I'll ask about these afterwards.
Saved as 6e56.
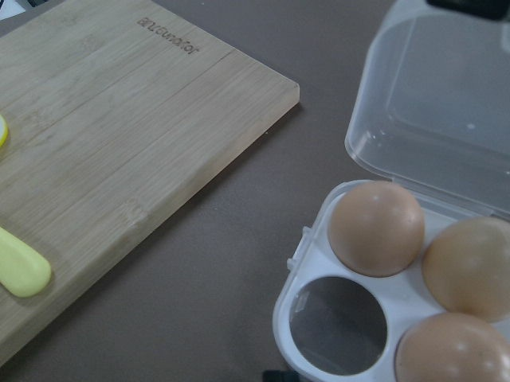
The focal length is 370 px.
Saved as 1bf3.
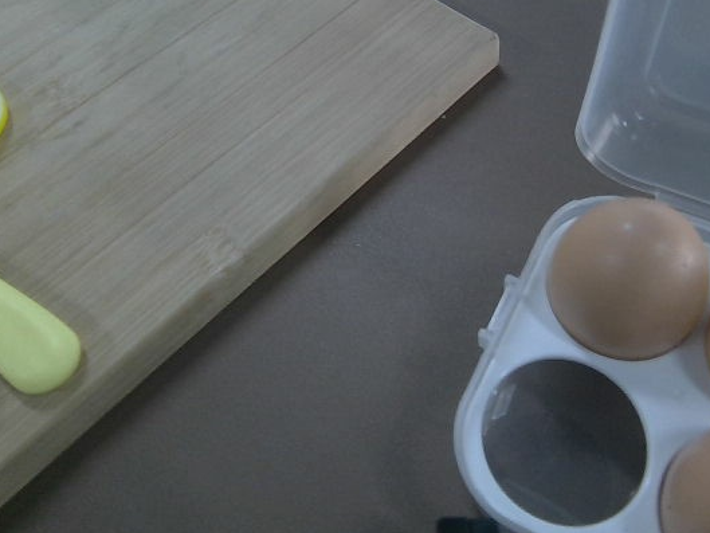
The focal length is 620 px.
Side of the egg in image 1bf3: right.
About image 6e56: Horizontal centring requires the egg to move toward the left.
